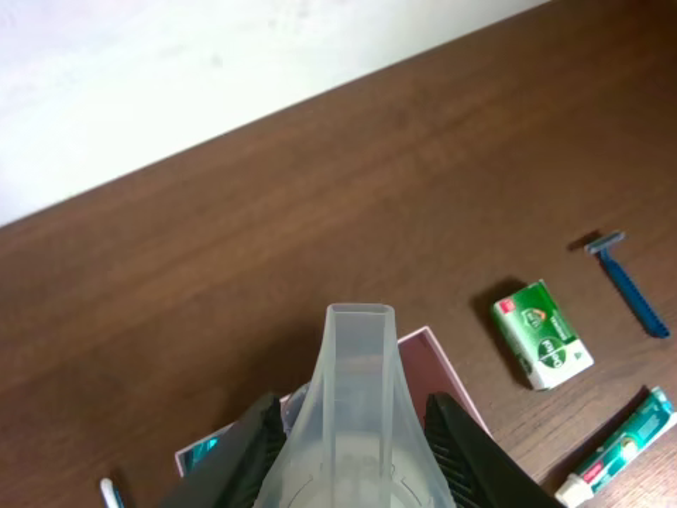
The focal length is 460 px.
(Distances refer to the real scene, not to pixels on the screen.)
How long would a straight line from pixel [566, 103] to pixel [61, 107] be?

52.9 cm

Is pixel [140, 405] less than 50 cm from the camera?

yes

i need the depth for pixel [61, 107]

36.9 cm

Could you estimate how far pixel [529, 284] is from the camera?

45.1 cm

